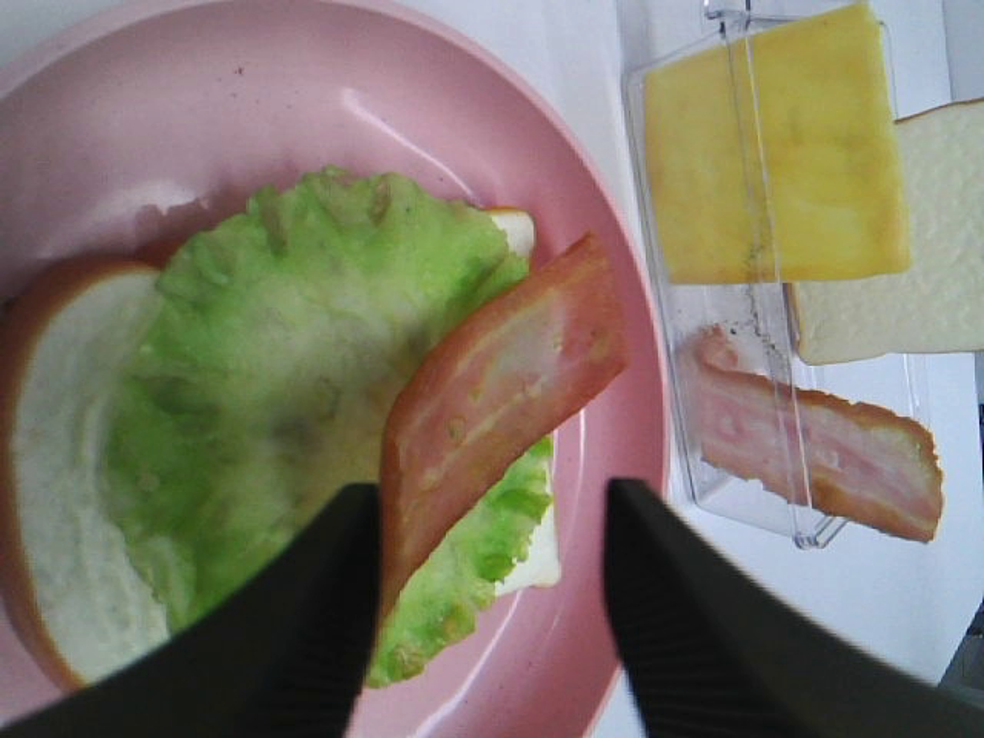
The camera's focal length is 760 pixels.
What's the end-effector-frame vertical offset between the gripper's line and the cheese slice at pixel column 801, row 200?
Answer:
up by 26 millimetres
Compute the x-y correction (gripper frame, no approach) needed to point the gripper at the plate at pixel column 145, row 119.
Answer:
left by 68 millimetres / up by 59 millimetres
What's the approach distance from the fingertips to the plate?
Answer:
58 millimetres
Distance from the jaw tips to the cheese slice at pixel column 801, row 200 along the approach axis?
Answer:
140 millimetres
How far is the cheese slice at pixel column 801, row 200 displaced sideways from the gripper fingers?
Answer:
right by 102 millimetres
